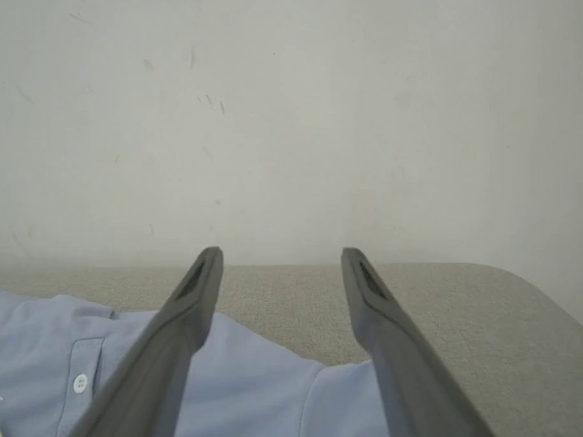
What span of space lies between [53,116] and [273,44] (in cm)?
34.3

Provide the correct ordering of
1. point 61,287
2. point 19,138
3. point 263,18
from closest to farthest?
point 61,287 < point 263,18 < point 19,138

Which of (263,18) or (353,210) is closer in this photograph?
(263,18)

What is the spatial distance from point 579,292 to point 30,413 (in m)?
0.80

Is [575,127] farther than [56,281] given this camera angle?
Yes

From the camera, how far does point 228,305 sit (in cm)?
32.9

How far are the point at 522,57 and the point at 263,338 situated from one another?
480mm

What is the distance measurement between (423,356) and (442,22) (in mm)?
469

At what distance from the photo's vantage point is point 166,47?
42.9 cm

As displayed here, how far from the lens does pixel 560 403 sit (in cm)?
22.1

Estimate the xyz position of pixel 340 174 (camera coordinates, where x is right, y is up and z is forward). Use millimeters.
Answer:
(75, 67, 491)

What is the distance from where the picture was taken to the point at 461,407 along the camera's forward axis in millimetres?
56

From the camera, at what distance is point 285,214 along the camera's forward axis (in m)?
0.52

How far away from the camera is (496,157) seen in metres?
0.47

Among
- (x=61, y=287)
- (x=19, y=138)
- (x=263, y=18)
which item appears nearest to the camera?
(x=61, y=287)

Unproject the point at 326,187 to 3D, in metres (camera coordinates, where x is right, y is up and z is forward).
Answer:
(0.055, 0.049, 0.499)

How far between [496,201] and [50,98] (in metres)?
0.69

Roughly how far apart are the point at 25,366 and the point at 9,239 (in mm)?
459

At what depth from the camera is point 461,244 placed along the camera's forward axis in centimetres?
53.0

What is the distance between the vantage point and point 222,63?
435mm

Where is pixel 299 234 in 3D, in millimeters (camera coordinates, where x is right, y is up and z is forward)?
(14, -27, 533)

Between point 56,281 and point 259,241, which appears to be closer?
point 56,281

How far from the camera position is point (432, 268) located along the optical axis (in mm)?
417
